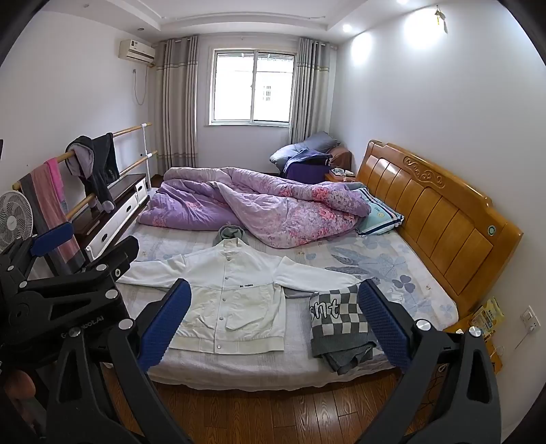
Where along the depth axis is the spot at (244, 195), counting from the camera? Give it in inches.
56.1 in.
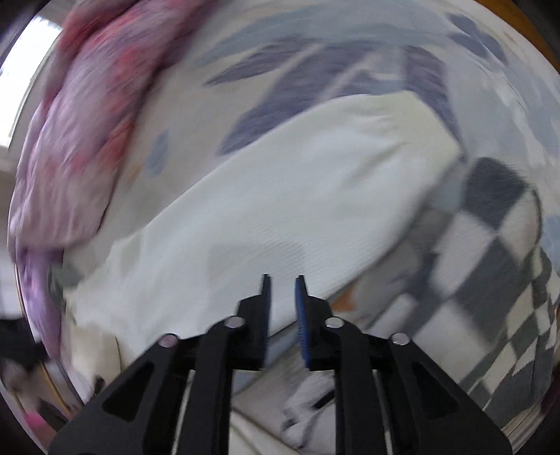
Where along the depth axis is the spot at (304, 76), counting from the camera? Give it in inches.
8.4 in.
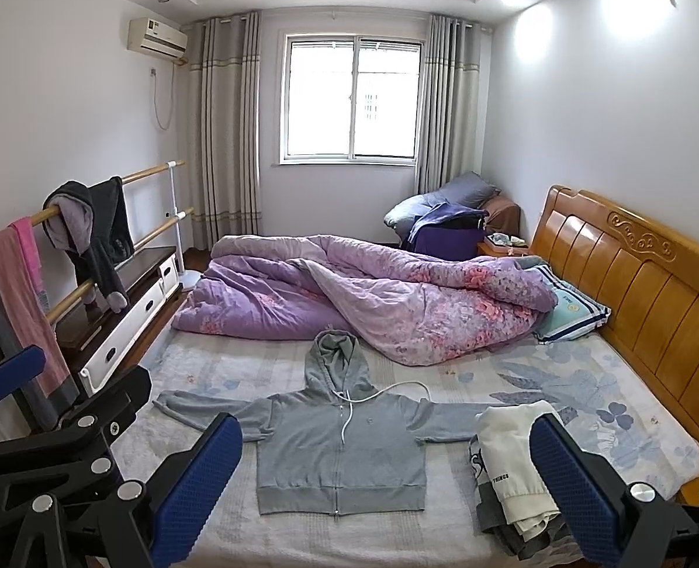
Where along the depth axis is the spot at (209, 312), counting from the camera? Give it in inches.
55.3 in.
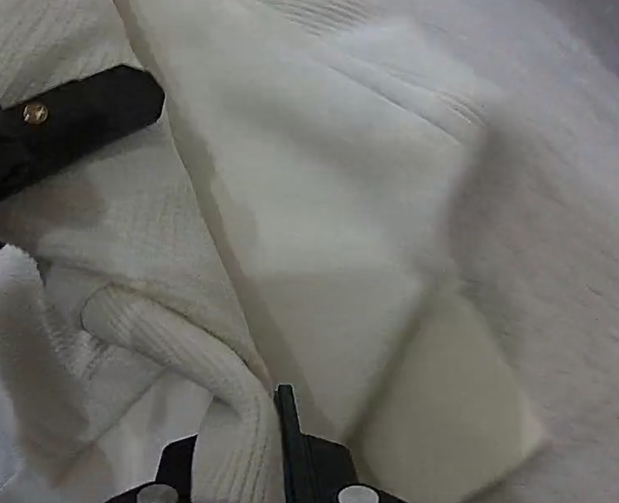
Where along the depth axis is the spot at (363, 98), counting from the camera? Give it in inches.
6.5 in.
